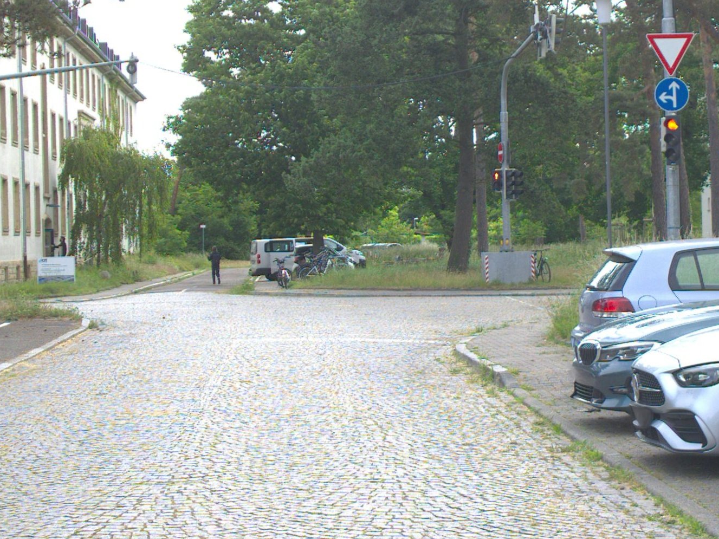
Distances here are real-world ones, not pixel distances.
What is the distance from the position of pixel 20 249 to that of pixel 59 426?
180 feet

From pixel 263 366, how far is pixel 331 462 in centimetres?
986

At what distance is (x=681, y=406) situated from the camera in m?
12.0

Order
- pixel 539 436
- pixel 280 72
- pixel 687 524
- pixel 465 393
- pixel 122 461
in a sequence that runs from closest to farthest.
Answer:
1. pixel 687 524
2. pixel 122 461
3. pixel 539 436
4. pixel 465 393
5. pixel 280 72

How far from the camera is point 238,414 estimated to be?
16150 millimetres

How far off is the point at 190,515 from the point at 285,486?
4.10 ft

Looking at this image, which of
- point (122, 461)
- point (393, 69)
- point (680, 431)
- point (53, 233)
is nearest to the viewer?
point (680, 431)

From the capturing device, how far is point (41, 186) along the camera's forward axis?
74593 mm

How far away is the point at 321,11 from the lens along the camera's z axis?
242 feet

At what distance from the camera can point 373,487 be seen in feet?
37.4

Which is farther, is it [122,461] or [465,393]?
[465,393]

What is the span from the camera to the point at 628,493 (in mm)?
11583

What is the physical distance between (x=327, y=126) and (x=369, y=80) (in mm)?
10240

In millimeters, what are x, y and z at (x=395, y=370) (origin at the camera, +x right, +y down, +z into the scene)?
(412, 1155, 21377)

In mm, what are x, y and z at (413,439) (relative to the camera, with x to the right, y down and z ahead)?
(415, 1292, 14183)

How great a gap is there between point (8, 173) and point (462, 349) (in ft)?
143

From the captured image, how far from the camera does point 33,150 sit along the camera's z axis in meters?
73.5

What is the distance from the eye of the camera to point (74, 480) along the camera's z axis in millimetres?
11922

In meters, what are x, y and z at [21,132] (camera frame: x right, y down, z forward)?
(-12.87, -5.18, 70.73)

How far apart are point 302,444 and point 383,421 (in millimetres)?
1792

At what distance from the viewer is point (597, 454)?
13.6 m

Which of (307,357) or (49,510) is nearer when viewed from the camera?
(49,510)

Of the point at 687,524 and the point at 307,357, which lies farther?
the point at 307,357
